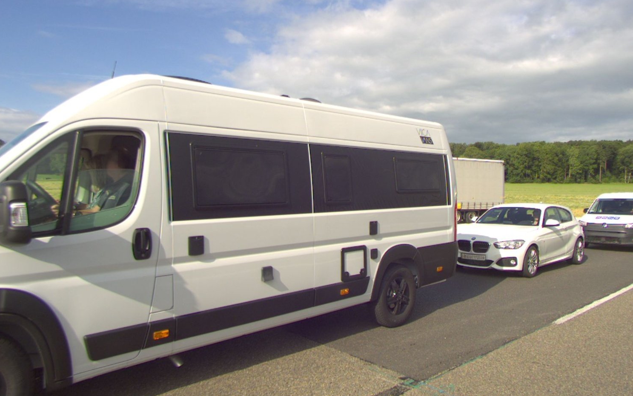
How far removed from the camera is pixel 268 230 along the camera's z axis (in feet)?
12.3

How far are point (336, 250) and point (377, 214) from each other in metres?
0.72

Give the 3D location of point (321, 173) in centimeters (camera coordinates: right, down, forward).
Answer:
(5, -23, 412)

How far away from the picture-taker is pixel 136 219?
300 centimetres

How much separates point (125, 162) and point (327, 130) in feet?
6.40

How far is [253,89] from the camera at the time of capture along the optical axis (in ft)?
12.4

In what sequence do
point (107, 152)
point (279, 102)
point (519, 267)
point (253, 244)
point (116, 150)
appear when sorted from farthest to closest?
point (519, 267) > point (279, 102) > point (253, 244) > point (107, 152) > point (116, 150)

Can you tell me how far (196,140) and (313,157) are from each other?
123 cm

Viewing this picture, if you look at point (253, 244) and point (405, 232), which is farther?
point (405, 232)

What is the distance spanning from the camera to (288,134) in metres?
3.98

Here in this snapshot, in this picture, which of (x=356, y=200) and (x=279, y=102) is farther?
(x=356, y=200)

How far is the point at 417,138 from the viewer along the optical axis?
17.6 feet

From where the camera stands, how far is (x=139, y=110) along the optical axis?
122 inches

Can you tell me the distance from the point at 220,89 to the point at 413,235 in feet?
9.41

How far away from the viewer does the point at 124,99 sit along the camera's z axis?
9.96ft

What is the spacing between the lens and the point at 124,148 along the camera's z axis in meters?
3.42

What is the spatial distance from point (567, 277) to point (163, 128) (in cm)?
796

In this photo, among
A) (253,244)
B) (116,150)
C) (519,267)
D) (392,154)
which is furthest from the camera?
(519,267)

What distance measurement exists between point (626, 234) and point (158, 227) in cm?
1380

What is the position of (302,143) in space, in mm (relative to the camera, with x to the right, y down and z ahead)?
(-141, -498, 4038)

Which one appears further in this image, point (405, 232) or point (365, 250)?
point (405, 232)

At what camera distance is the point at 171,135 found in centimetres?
320

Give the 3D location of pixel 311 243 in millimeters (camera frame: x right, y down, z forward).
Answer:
(-48, 424, 4102)
